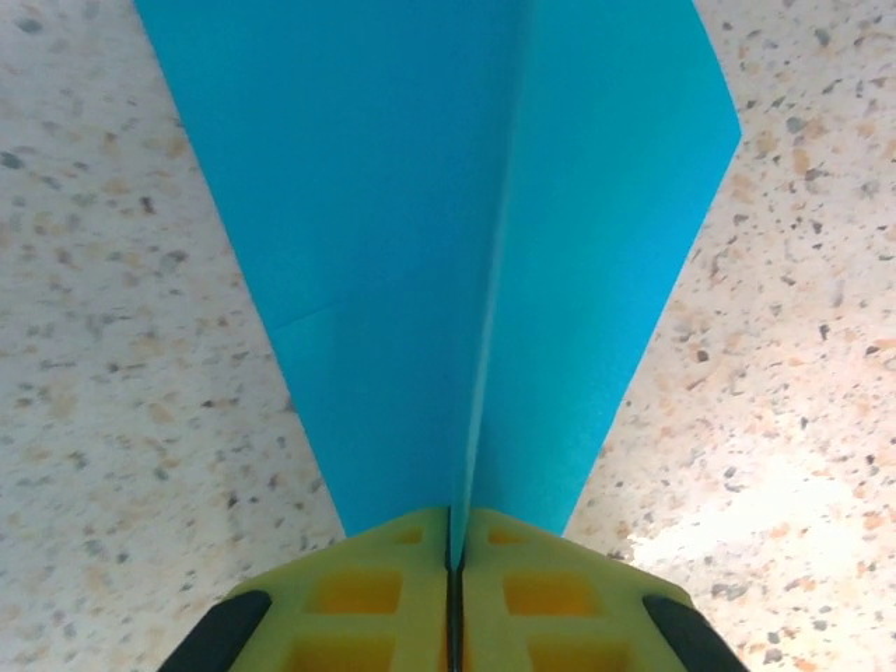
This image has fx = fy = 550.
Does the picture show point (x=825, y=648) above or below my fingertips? Below.
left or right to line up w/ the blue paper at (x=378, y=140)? Left.
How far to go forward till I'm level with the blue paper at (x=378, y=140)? 1.6 in.
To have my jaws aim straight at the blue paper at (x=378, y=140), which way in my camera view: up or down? Up.
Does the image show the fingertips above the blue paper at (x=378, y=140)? No.
